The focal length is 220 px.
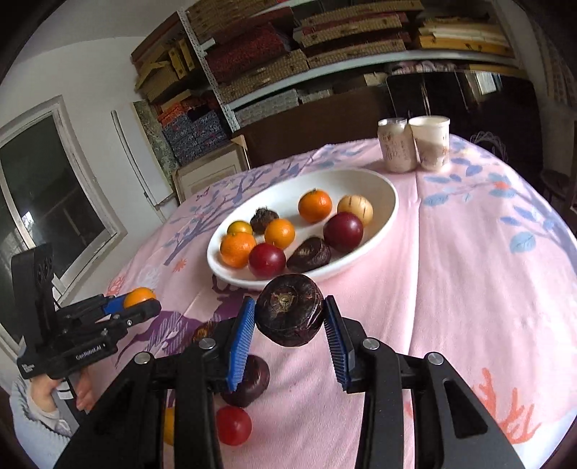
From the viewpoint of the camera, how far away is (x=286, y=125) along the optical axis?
111.1 centimetres

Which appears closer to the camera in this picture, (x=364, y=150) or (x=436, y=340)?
(x=436, y=340)

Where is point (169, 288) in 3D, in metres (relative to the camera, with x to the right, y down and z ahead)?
(-0.195, 0.068, 0.317)

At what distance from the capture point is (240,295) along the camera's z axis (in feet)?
0.808

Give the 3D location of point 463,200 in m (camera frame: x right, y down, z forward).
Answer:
(0.220, -0.057, 0.214)

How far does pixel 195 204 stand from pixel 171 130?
46.66 inches

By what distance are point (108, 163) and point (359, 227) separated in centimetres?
156.9

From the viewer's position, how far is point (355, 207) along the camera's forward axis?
22.6 centimetres

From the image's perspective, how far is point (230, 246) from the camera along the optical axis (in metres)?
0.254

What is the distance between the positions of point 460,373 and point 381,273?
0.390 ft

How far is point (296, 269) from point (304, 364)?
90mm

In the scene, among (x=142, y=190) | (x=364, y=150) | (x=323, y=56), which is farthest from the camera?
(x=142, y=190)

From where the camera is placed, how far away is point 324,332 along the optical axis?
17.4 centimetres

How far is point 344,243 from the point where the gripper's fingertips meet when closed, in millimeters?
101

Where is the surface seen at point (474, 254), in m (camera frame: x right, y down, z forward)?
(0.174, 0.008, 0.156)

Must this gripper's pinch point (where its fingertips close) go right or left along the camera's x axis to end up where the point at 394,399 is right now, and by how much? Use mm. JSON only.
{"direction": "right", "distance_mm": 28}

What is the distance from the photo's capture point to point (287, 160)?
0.615 metres

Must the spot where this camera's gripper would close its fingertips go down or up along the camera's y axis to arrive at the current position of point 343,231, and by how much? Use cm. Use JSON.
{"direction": "up", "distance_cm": 5.0}

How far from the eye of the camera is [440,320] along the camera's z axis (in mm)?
133

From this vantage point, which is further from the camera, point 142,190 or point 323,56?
point 142,190

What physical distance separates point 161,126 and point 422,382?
193.1 cm

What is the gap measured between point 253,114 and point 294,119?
27.1 cm

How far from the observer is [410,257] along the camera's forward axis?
0.640ft

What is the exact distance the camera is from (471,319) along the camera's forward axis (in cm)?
11.9

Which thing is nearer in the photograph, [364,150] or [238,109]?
[364,150]

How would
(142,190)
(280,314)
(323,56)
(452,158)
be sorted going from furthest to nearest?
(142,190) → (323,56) → (452,158) → (280,314)

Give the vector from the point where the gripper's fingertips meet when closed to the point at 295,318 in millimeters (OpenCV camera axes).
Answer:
(2, 1, -19)
